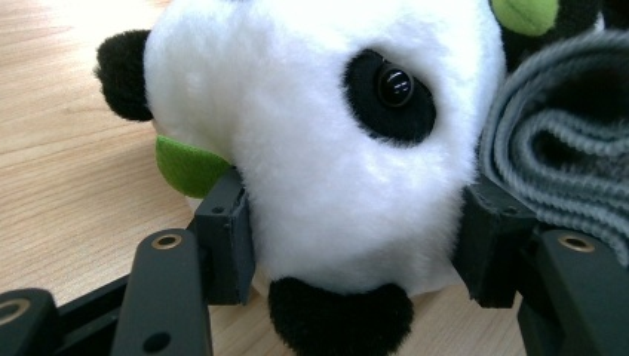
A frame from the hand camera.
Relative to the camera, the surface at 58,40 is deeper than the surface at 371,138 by 3 inches.
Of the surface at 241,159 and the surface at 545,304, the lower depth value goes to the surface at 545,304.
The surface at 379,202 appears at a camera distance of 3 inches.
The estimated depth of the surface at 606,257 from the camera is 2 inches.
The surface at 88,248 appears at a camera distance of 5 inches.
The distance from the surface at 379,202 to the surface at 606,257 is 2 inches.
